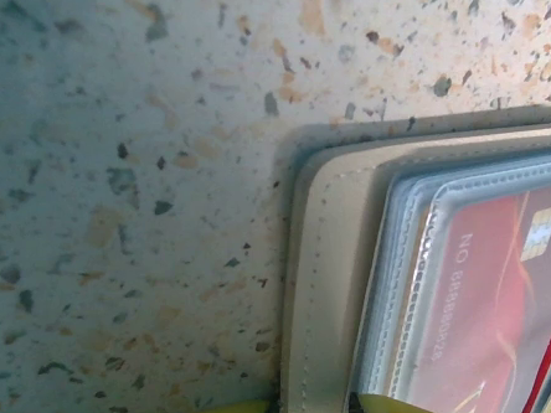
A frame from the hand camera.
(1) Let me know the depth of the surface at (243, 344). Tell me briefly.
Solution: Depth: 3.1 inches.
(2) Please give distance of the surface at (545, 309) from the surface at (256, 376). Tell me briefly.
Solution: 2.7 inches or so.
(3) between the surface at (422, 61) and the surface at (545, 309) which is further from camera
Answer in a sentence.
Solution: That would be the surface at (545, 309).
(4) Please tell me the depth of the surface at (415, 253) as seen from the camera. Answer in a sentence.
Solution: That's 3.0 inches.
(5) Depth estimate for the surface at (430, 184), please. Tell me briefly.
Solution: Depth: 2.9 inches.
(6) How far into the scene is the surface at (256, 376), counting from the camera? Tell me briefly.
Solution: About 3.3 inches.
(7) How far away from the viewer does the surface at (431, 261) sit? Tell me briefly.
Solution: About 3.1 inches.
